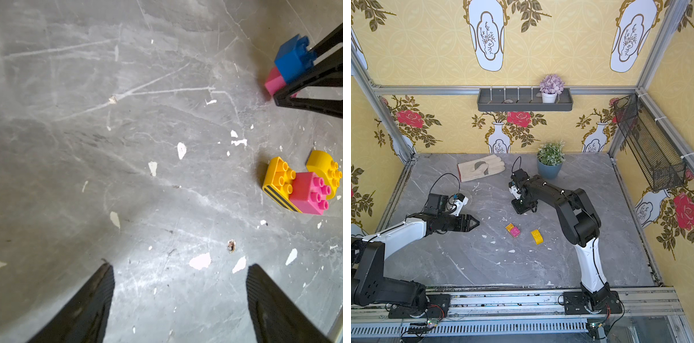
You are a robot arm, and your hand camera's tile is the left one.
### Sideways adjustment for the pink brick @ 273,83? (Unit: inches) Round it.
4 in right

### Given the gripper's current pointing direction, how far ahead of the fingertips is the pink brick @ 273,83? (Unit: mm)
154 mm

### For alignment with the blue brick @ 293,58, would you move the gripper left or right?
right

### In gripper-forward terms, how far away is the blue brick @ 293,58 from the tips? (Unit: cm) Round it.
14 cm

